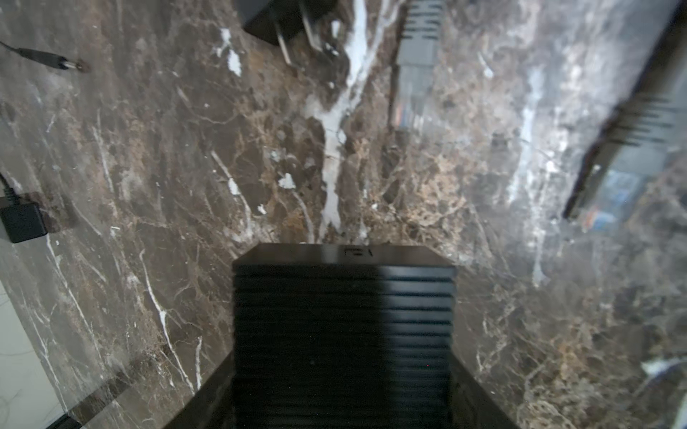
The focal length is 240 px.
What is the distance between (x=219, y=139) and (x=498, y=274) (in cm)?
16.3

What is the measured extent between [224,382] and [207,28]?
0.151 metres

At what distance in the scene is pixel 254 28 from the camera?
3.77 inches

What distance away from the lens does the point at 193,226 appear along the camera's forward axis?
0.173 meters

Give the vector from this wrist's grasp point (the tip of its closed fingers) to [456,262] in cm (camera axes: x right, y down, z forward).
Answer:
(5.6, -2.9, 2.1)

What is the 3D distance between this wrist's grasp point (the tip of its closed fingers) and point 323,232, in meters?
0.059

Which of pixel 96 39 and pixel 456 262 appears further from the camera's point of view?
pixel 96 39

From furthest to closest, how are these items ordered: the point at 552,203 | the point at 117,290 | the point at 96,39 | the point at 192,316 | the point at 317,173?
the point at 117,290
the point at 192,316
the point at 96,39
the point at 317,173
the point at 552,203

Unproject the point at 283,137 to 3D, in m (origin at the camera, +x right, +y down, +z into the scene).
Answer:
(-0.030, -0.038, 0.128)

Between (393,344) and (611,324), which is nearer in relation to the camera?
(393,344)

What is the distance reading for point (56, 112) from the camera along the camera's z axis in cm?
19.2

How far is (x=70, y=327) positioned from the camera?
313 millimetres

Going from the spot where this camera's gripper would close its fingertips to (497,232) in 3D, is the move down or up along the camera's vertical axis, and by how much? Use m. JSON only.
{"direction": "up", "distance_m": 0.044}

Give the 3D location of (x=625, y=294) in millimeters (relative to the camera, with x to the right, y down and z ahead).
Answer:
(113, 30, 95)

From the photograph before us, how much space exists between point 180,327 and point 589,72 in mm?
302

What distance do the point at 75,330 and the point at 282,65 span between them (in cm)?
42.5

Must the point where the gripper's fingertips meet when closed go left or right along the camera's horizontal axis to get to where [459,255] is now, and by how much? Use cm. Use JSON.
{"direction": "right", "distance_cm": 5.7}

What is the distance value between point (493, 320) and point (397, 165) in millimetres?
84

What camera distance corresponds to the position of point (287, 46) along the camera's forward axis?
0.113m

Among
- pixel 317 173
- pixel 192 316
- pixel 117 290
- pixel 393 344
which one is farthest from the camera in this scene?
pixel 117 290

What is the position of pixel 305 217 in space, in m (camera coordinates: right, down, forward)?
(-0.020, 0.002, 0.137)

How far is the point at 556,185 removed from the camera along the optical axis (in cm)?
9.3

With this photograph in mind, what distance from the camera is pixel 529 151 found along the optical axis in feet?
0.305

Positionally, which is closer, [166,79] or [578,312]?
[578,312]

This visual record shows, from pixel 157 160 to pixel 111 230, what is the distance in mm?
101

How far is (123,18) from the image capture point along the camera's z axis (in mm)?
142

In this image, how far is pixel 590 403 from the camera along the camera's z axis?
0.366 feet
